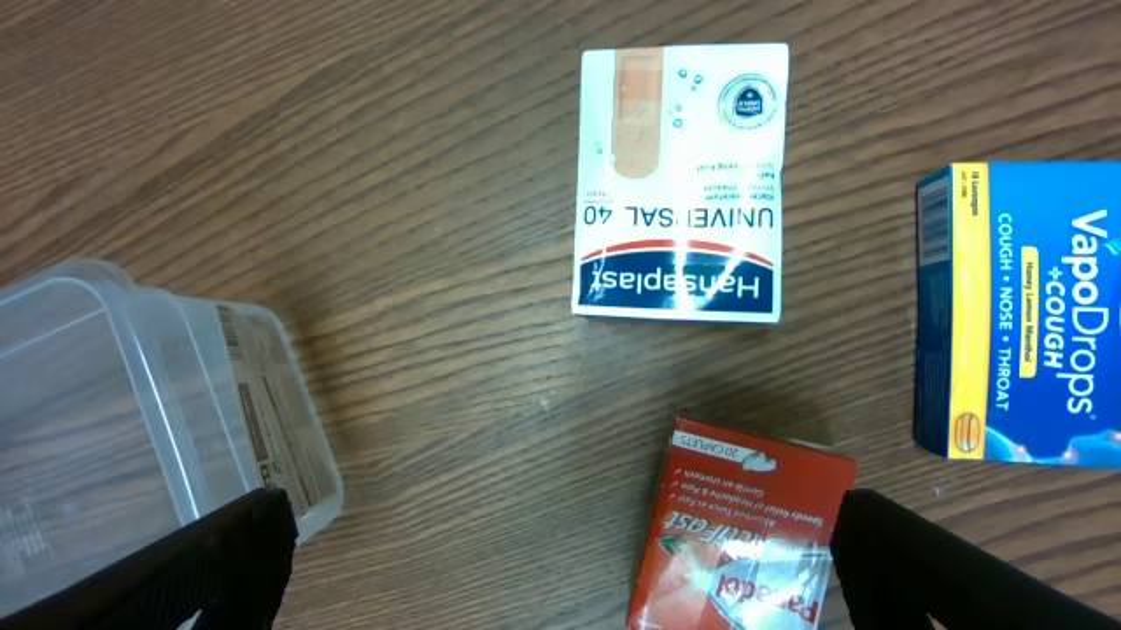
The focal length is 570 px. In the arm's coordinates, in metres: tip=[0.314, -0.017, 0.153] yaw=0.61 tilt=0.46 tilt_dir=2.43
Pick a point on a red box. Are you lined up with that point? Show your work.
Red box: at (738, 560)
Going straight down, the gripper lands at: (601, 395)
Gap right in the image ≈ 0.055 m
Gap up in the image ≈ -0.058 m
Image right, in the arm's axes = (cos(yaw), sin(yaw)) = (cos(0.61), sin(0.61)) = (0.820, 0.573)
Image up, in the arm's axes = (-sin(yaw), cos(yaw)) = (-0.573, 0.820)
Move = gap right × image right + gap up × image up = 0.055 × (0.820, 0.573) + (-0.058) × (-0.573, 0.820) = (0.078, -0.016) m
Goal = tip + move = (0.314, -0.017) + (0.078, -0.016) = (0.392, -0.033) m
Length of the move = √(0.078² + (-0.016)²) = 0.080 m
Lined up (within 0.02 m)? 0.080 ≥ 0.02, so no
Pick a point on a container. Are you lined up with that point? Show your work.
Container: at (162, 419)
Going straight down, the gripper lands at: (601, 395)
Gap right in the image ≈ -0.134 m
Gap up in the image ≈ 0.001 m
Image right, in the arm's axes = (cos(yaw), sin(yaw)) = (cos(0.61), sin(0.61)) = (0.820, 0.573)
Image up, in the arm's axes = (-sin(yaw), cos(yaw)) = (-0.573, 0.820)
Move = gap right × image right + gap up × image up = -0.134 × (0.820, 0.573) + 0.001 × (-0.573, 0.820) = (-0.110, -0.076) m
Goal = tip + move = (0.314, -0.017) + (-0.110, -0.076) = (0.204, -0.093) m
Length of the move = √((-0.110)² + (-0.076)²) = 0.134 m
Lined up (within 0.02 m)? 0.134 ≥ 0.02, so no
